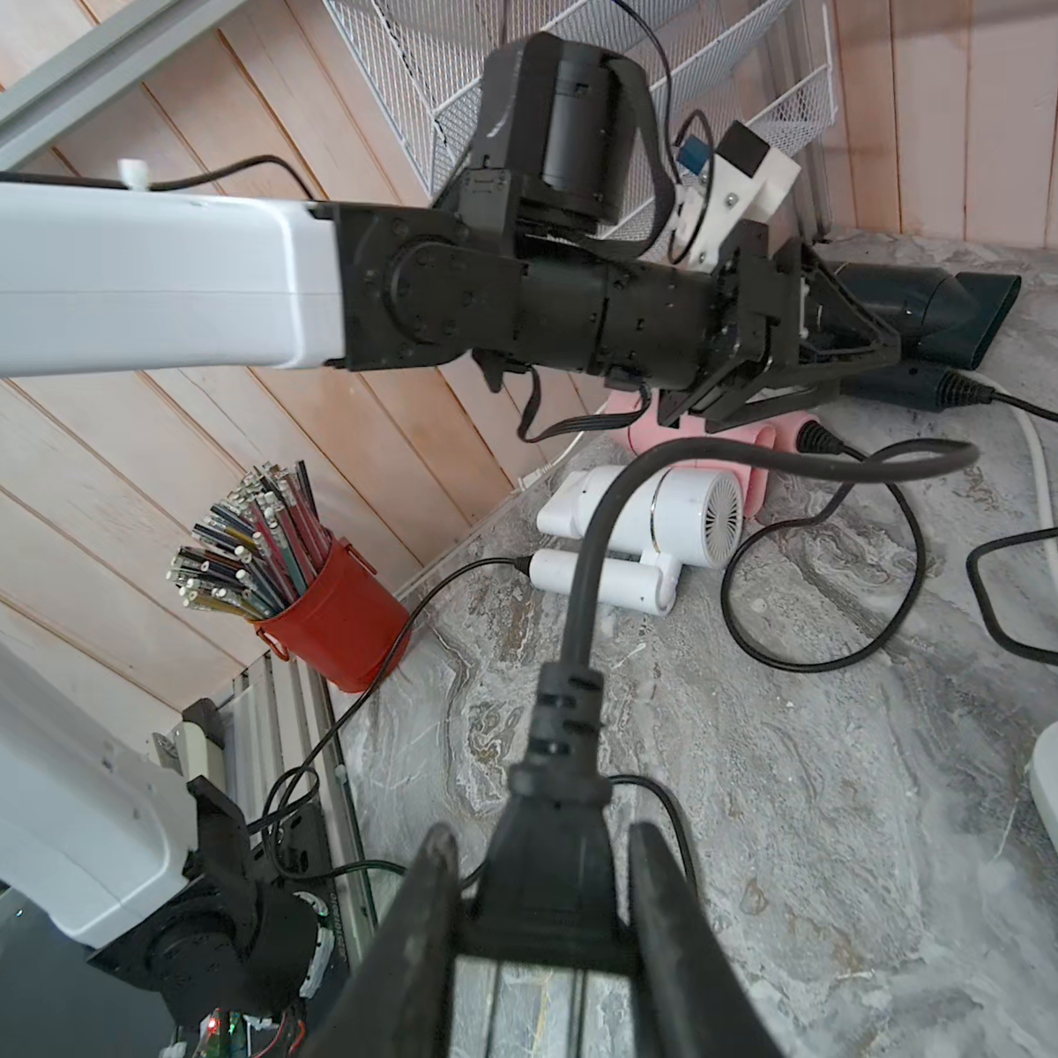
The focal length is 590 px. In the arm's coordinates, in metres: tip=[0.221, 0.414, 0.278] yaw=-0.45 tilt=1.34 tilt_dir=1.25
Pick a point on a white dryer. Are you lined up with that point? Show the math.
White dryer: at (688, 517)
Spot straight below the gripper: (552, 858)
Offset right in the picture ≈ 0.005 m
Offset up in the picture ≈ 0.269 m
Picture right, in the arm's axes = (cos(yaw), sin(yaw)) = (cos(-0.45), sin(-0.45)) = (0.900, -0.435)
Picture up, in the arm's axes = (-sin(yaw), cos(yaw)) = (0.435, 0.900)
Move = offset right × picture right + offset up × picture up = 0.005 × (0.900, -0.435) + 0.269 × (0.435, 0.900) = (0.122, 0.240) m
New position = tip + move = (0.221, 0.414) + (0.122, 0.240) = (0.343, 0.654) m
Length of the move = √(0.122² + 0.240²) = 0.269 m
Lined up (within 0.02 m)? 0.269 ≥ 0.02, so no
